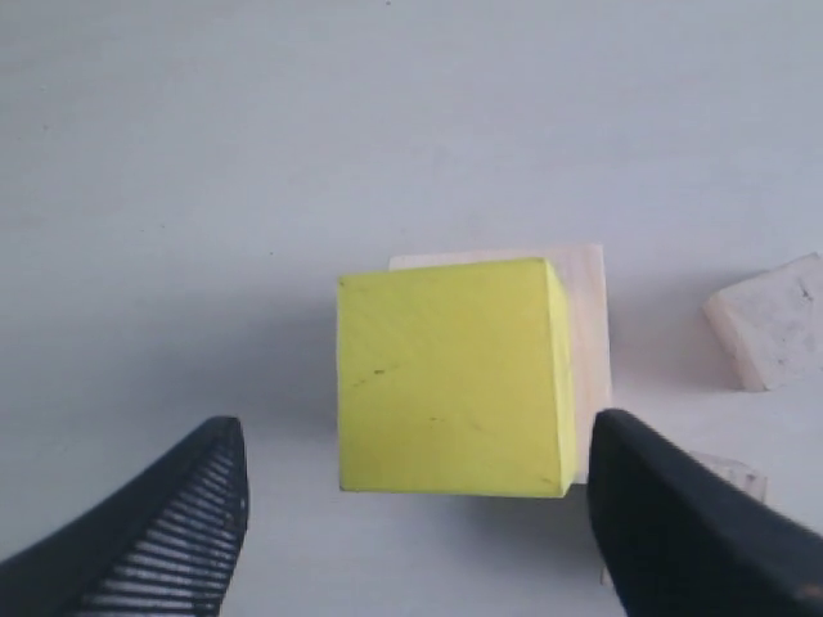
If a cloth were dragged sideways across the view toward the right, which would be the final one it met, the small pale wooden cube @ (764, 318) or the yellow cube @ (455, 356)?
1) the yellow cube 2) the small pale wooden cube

2

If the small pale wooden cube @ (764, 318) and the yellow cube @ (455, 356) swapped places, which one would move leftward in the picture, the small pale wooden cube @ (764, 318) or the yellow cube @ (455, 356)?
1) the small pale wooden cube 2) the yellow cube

1

